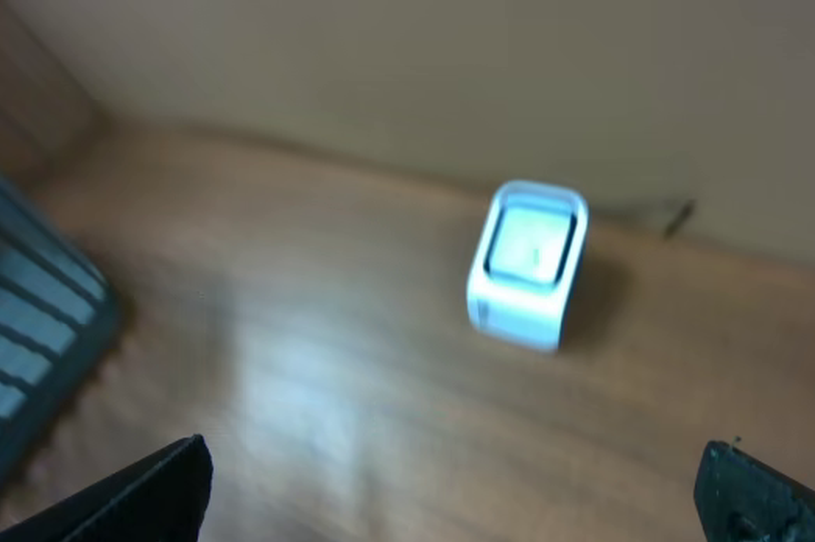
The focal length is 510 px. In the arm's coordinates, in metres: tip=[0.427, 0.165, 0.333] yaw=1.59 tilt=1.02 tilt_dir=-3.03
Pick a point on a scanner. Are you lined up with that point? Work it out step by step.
Scanner: pixel (529, 260)
Where the gripper would land if lowered straight down: below the picture
Gap right in the picture: about 0.026 m
Gap up in the picture: about 0.241 m
Picture right, in the arm's axes = (cos(yaw), sin(yaw)) = (cos(1.59), sin(1.59)) = (-0.019, 1.000)
Picture up, in the arm's axes = (-sin(yaw), cos(yaw)) = (-1.000, -0.019)
Move = gap right * picture right + gap up * picture up = 0.026 * (-0.019, 1.000) + 0.241 * (-1.000, -0.019) = (-0.241, 0.021) m
Goal = tip + move = (0.427, 0.165) + (-0.241, 0.021) = (0.186, 0.186) m
Distance to move = sqrt((-0.241)^2 + 0.021^2) = 0.242 m
Lined up (within 0.02 m)? 0.242 >= 0.02, so no
